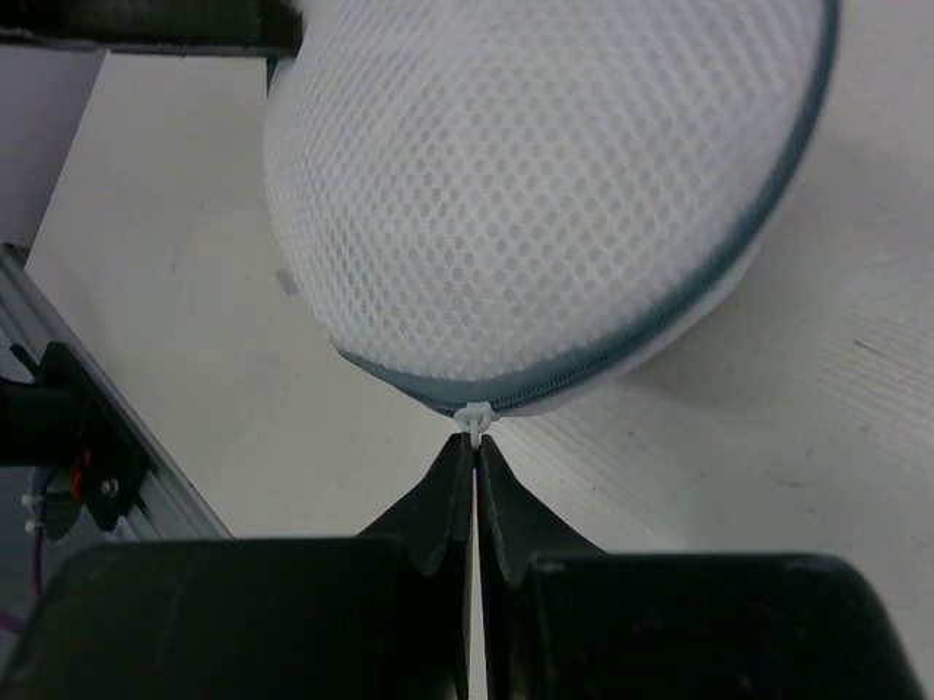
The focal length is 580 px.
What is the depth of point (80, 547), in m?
0.485
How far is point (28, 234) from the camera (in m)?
0.630
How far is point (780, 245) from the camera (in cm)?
22.8
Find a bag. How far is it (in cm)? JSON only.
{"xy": [540, 191], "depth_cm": 13.1}
